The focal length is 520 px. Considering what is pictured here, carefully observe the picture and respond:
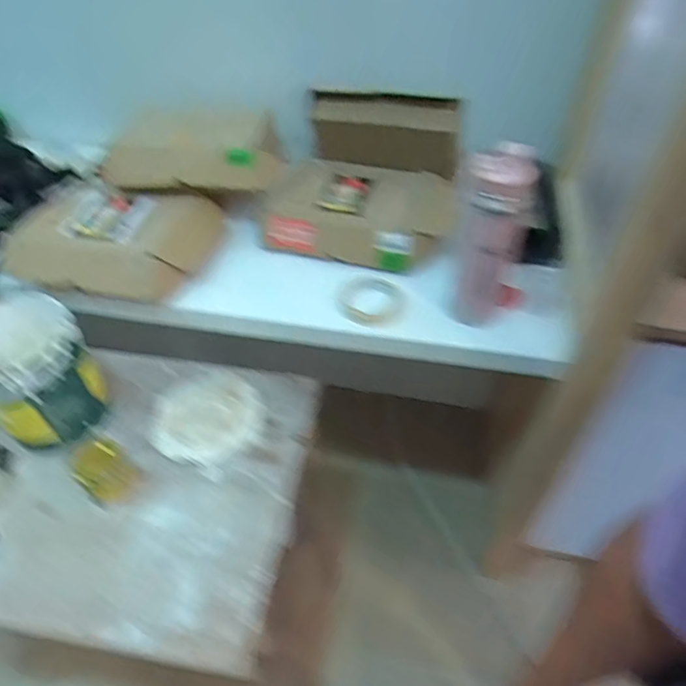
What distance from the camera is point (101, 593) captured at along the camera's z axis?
2.309ft

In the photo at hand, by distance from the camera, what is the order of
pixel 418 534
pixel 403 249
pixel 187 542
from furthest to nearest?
1. pixel 418 534
2. pixel 403 249
3. pixel 187 542

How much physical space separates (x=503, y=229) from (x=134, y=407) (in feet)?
2.239

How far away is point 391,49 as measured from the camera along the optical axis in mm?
836

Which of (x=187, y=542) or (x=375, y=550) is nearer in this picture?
(x=187, y=542)

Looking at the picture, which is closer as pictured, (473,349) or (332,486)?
(473,349)

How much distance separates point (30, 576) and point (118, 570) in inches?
4.36

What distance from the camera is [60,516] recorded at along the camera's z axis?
790mm

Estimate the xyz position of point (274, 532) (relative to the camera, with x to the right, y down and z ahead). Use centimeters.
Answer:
(-10.1, 28.1, 77.3)

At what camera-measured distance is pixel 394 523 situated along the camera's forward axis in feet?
4.906

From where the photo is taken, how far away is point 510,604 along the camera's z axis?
1242 mm

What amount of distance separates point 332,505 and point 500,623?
1.741 feet

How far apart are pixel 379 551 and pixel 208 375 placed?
0.828m

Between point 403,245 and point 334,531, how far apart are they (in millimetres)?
939

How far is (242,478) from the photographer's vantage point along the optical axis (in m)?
0.825

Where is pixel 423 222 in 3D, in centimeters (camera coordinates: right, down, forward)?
(14.9, -22.5, 96.7)

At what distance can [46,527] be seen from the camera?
77.2cm

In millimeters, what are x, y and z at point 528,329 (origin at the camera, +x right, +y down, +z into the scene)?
(303, -22, 852)

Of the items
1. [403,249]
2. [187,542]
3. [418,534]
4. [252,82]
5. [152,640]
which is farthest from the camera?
[418,534]

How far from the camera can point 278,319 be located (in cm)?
82.6

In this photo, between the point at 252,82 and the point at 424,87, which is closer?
the point at 424,87

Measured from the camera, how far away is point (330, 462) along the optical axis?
5.072 feet

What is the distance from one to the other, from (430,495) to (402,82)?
3.495ft
